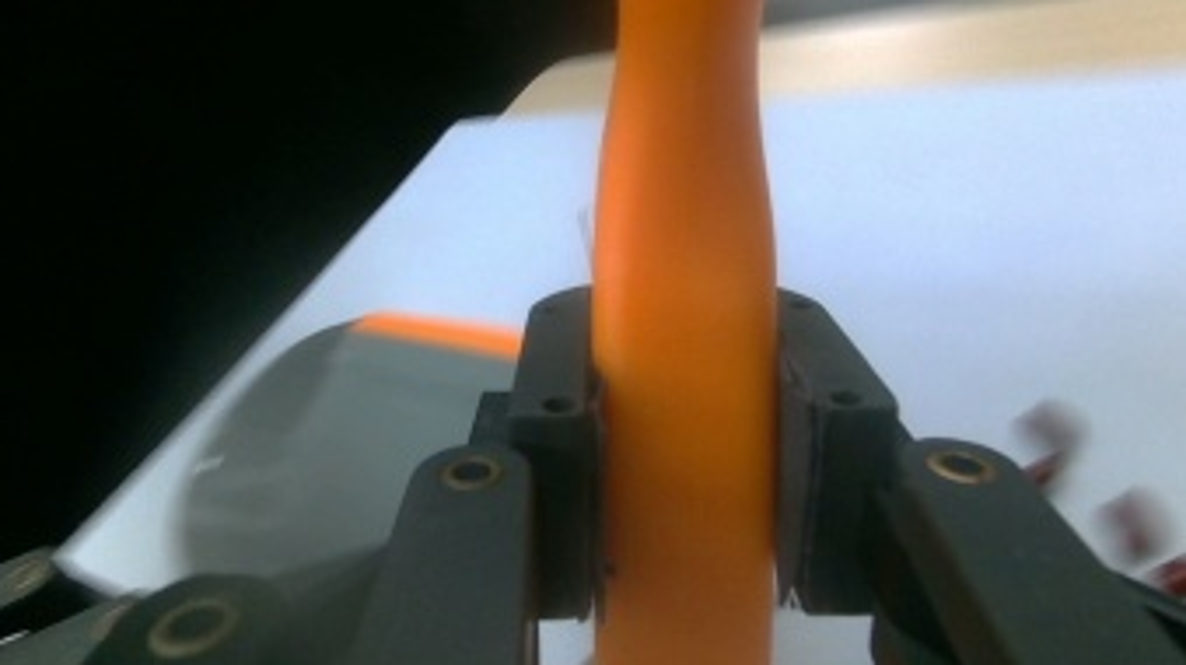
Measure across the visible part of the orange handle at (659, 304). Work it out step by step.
Actual span ≈ 2.0 cm
Endpoints: (596, 304), (771, 304)
Span in the image = 771 - 596 = 175 px
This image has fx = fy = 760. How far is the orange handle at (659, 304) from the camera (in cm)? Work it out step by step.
Depth = focal length × actual span / span in the image = 760 × 2.0 / 175 = 8.7 cm
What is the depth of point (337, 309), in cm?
44.2
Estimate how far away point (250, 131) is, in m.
0.604
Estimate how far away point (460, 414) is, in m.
0.320
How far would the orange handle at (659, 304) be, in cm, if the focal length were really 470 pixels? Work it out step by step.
Depth = focal length × actual span / span in the image = 470 × 2.0 / 175 = 5.4 cm
